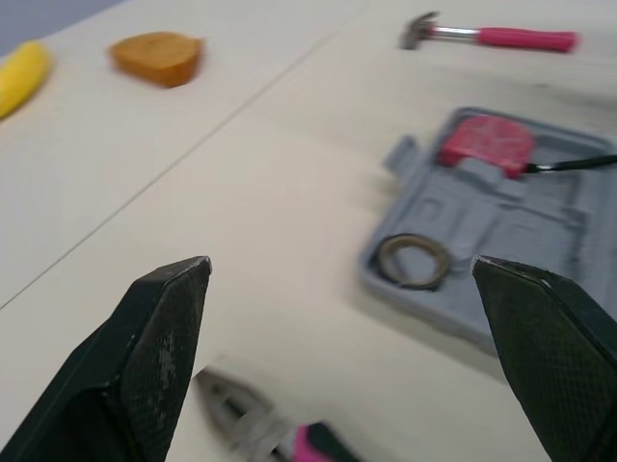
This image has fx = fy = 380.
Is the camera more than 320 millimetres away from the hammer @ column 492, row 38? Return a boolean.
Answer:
true
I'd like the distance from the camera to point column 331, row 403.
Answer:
roughly 19.4 centimetres
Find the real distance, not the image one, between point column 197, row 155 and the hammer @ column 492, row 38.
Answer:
roughly 34.3 centimetres
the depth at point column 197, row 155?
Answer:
roughly 34.5 centimetres
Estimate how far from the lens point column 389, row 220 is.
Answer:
roughly 25.1 centimetres
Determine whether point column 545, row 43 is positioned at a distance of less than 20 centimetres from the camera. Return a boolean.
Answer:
false
